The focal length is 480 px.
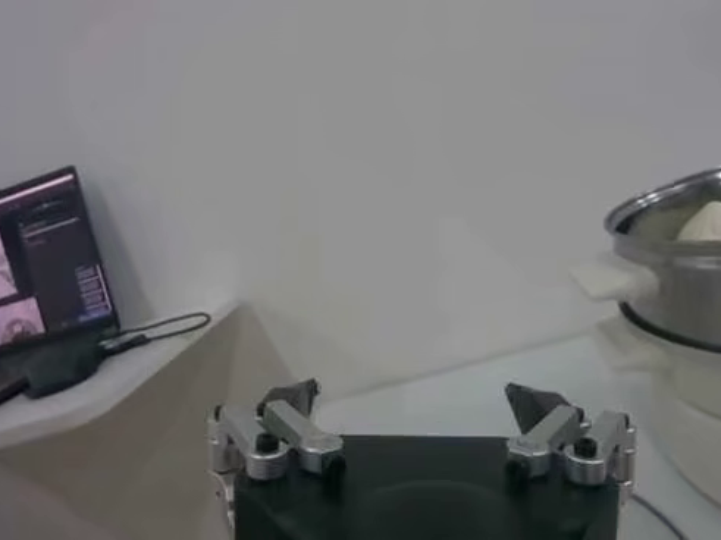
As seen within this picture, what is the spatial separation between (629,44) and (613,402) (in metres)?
0.447

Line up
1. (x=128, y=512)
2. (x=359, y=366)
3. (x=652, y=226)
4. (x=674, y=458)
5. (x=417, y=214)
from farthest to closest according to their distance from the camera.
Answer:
(x=128, y=512) > (x=359, y=366) > (x=417, y=214) > (x=652, y=226) > (x=674, y=458)

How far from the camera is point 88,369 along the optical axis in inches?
21.81

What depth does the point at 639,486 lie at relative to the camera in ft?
1.300

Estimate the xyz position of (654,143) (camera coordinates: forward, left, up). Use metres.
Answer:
(0.612, -0.391, 0.169)

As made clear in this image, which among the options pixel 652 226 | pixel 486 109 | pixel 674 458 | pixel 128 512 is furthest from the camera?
pixel 128 512

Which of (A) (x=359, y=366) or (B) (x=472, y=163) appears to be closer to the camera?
(B) (x=472, y=163)

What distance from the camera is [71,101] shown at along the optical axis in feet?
2.460

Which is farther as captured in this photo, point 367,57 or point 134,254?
point 134,254

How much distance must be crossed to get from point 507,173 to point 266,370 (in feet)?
1.578

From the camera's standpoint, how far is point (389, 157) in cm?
68.2

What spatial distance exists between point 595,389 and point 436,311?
249mm

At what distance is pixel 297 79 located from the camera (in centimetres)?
68.1

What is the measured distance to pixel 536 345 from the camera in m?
0.697

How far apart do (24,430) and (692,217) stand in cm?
65.1

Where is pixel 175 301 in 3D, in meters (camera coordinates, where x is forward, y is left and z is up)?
(0.792, 0.293, -0.050)

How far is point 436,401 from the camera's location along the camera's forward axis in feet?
2.115

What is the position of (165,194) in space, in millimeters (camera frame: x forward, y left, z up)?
(755, 295, 115)

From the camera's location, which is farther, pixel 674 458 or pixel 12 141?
pixel 12 141

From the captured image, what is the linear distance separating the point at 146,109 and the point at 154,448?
56.3cm

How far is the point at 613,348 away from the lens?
37.7cm

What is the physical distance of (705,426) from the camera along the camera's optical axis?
0.336 meters

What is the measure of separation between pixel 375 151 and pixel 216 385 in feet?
1.507
